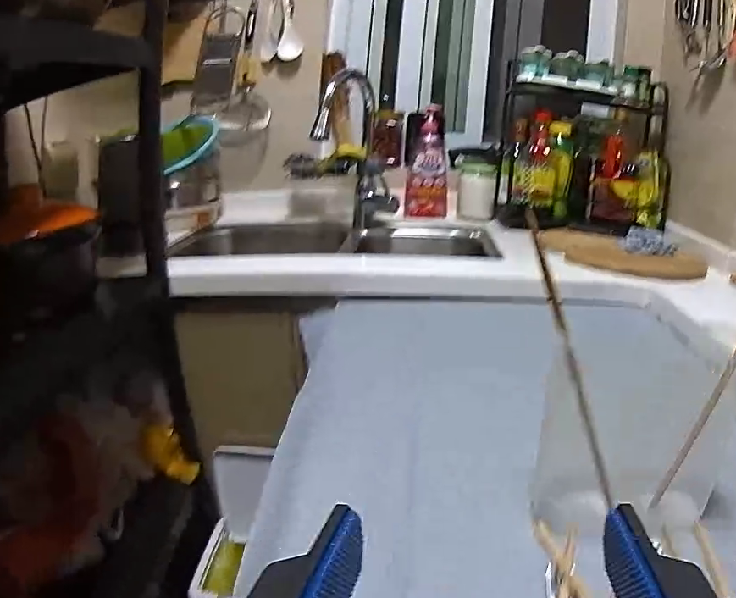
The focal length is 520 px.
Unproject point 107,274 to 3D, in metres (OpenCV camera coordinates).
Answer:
(-0.481, -0.060, 0.870)

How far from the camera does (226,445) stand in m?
0.946

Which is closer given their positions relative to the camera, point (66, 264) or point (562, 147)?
point (66, 264)

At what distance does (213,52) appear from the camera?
1.263 m

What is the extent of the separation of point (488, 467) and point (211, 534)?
740mm

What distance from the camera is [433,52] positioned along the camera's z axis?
4.403 ft

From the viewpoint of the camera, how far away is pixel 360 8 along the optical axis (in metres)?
1.330

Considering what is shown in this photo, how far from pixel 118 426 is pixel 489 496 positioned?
716 millimetres

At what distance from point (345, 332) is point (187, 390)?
0.387m

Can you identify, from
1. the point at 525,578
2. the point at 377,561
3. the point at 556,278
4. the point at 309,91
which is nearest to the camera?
the point at 525,578

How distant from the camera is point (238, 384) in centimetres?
90.3

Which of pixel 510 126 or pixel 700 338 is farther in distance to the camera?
pixel 510 126

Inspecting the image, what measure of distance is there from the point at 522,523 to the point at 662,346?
0.429 m

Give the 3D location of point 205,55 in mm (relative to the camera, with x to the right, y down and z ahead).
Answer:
(-469, -664, 1267)

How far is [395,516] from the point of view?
36.8cm

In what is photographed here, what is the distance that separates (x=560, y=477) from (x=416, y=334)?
1.249 feet

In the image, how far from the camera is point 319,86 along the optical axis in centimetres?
128.8

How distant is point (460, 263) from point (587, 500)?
23.32 inches

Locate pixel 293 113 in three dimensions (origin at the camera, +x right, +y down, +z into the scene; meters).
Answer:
(-0.212, -0.490, 1.312)

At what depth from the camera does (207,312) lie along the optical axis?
86.7cm

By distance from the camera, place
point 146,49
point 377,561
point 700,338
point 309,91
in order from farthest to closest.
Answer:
point 309,91
point 146,49
point 700,338
point 377,561

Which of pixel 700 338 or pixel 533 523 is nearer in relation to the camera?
pixel 533 523

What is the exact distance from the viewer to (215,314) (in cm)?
86.6
